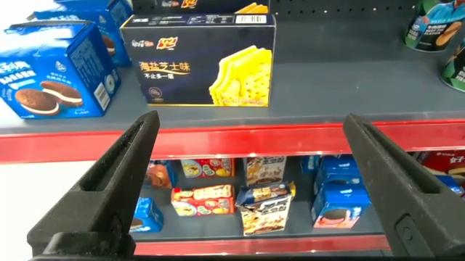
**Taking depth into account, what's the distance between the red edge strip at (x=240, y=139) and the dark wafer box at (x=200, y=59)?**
96 millimetres

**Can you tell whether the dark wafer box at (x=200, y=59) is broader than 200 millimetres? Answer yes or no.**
no

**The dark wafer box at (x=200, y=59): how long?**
146 millimetres

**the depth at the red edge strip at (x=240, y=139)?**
270 millimetres

